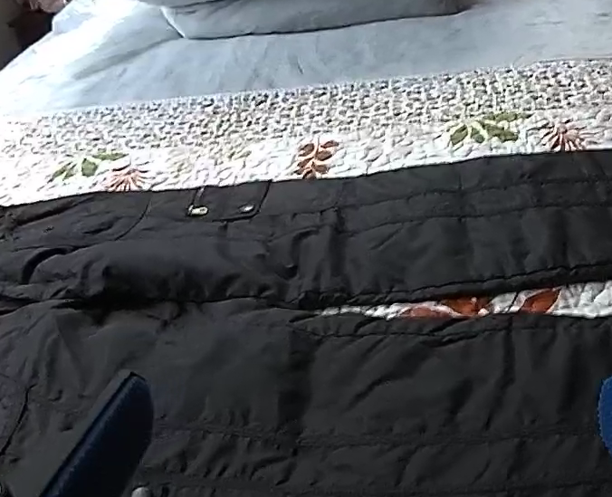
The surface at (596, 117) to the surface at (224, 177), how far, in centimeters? 49.6 centimeters
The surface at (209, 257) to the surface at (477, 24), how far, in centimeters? 73.0 centimeters
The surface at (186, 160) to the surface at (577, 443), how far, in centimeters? 62.9 centimeters
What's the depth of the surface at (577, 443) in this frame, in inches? 12.7 inches
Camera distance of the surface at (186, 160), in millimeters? 780 millimeters
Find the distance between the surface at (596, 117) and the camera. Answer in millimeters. 637 millimeters
